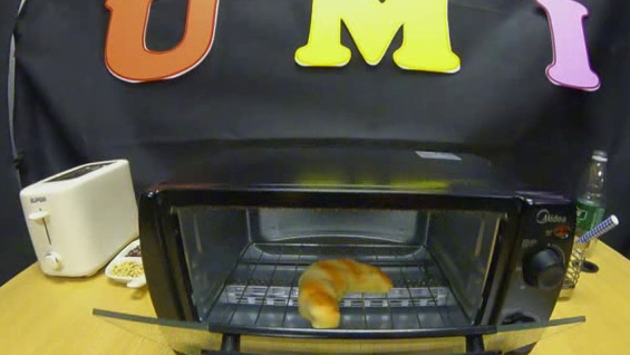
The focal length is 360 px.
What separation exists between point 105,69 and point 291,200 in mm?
686

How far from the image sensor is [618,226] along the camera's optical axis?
24.95 inches

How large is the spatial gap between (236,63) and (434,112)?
390mm

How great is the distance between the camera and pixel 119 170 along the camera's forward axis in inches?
20.42

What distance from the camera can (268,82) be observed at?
652 millimetres

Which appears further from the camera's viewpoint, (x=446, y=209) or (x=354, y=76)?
(x=354, y=76)

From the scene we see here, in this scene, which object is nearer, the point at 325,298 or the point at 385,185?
the point at 385,185

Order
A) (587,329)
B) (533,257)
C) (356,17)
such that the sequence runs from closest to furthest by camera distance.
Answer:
(533,257)
(587,329)
(356,17)

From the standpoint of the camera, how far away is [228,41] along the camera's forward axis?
2.112 feet

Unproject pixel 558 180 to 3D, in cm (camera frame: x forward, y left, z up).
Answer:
(65.0, -52.7, 1.5)

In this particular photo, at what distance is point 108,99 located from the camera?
2.148 ft

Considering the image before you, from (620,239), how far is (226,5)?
1.091 meters

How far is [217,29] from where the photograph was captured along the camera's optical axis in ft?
2.101

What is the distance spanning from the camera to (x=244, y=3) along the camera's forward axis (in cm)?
63.4

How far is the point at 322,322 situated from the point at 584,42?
852mm

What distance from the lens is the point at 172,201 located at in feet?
0.719

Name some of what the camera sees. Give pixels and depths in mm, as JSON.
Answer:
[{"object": "croissant", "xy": [335, 286], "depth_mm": 281}]

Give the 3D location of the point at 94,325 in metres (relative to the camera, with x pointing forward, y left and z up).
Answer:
(0.310, 0.254, -0.171)
